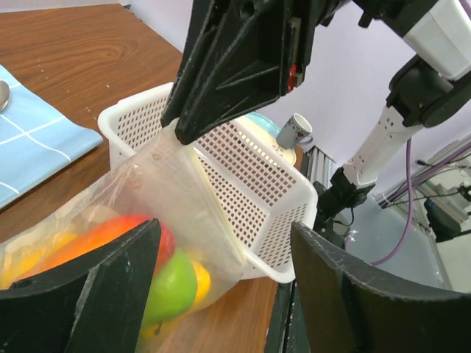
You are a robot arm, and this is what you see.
### A person stands in front of the camera, facing it. Which of their hands, right or left, is nearer to the blue cloth near 41,141?
a: left
b: right
b

### Gust hitting the spoon near 4,104 on its centre-facing side: would it move right or left in the photo?
a: right
b: left
b

